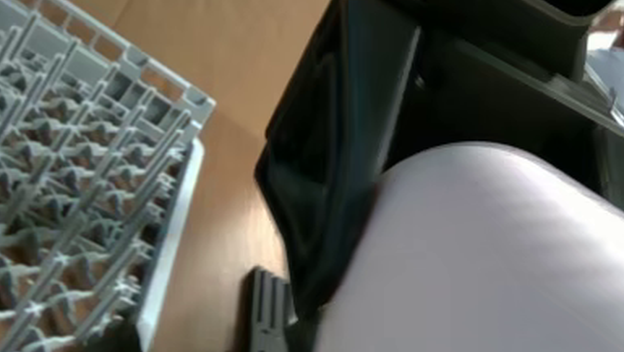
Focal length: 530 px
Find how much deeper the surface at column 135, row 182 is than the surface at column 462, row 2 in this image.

Something like 504 millimetres.

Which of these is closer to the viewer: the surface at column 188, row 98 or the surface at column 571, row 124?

The surface at column 571, row 124, by the look of it.

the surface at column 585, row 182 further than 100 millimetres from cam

yes

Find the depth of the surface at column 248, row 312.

It's about 656 millimetres away.

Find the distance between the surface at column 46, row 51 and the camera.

Looks like 701 millimetres.

